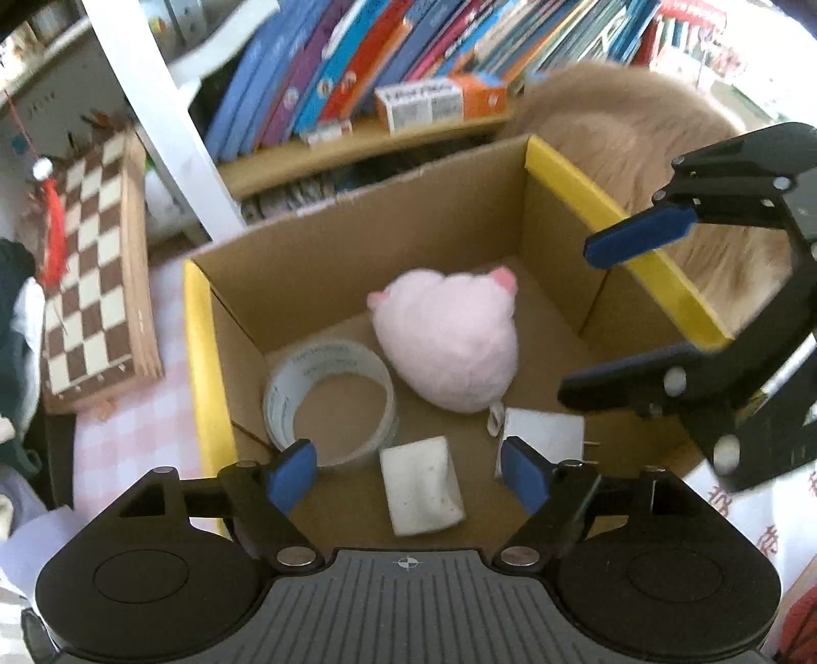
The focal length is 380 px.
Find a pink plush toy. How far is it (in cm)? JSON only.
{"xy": [450, 342], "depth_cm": 19.9}
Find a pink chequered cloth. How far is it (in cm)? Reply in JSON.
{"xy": [133, 429], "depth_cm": 27.2}
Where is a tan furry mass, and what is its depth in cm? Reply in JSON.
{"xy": [639, 133], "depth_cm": 21.1}
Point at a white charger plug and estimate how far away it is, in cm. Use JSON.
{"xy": [544, 432], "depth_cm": 21.7}
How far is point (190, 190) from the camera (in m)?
0.31
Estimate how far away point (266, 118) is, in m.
0.35
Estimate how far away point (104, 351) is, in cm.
25.0
